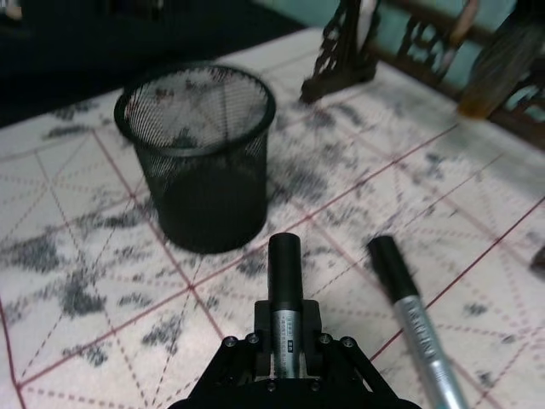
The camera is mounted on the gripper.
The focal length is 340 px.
Q1. Can you see whether the spot at pixel (226,245) or the holder at (199,152) is farther from the camera?
A1. spot at pixel (226,245)

Q2. Can you see whether the spot at pixel (541,290) or the marker at (284,272) is farther from the camera?
A2. spot at pixel (541,290)

Q3. Can you see whether the spot at pixel (38,38) or the spot at pixel (17,158) is farther from the camera?
A3. spot at pixel (38,38)

Q4. Can you see whether the spot at pixel (265,83) or the spot at pixel (394,118) is farther from the camera?
A4. spot at pixel (394,118)

Q5. Distance from camera to the spot at pixel (263,180): does it exceed 500 mm?
A5. Nope.

Q6. How far is the holder at (199,152) away from the marker at (284,272)? (in millimetres) Number only.
A6. 72

